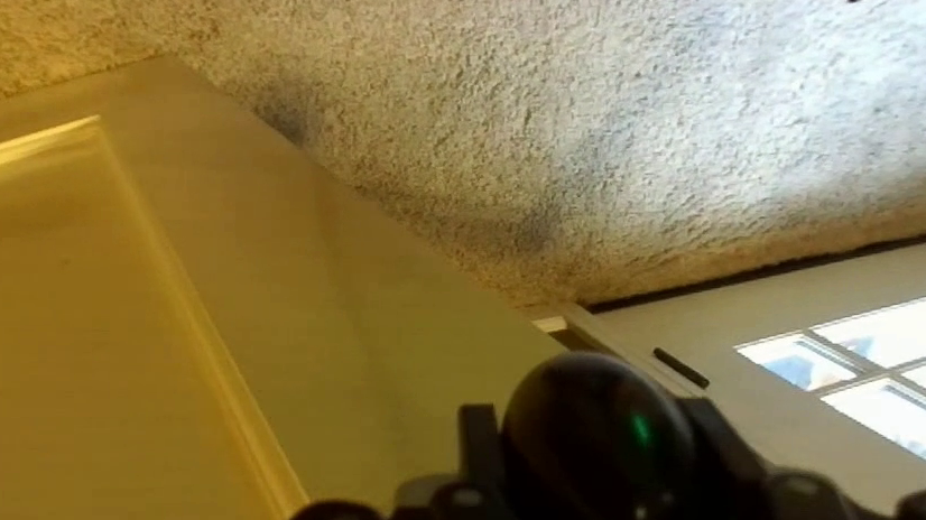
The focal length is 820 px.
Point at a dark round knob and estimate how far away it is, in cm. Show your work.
Position in the image: (599, 445)
Edge pixels: (505, 455), (695, 466)
Span in the image = sqrt((695 - 505)**2 + (466 - 455)**2) = 190 px
Physical span ~ 3.3 cm
Distance from the camera = focal length * physical span / span in the image = 820 * 3.3 / 190 = 14.2 cm
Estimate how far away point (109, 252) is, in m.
0.486
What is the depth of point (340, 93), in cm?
104.5
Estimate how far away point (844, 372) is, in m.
1.160
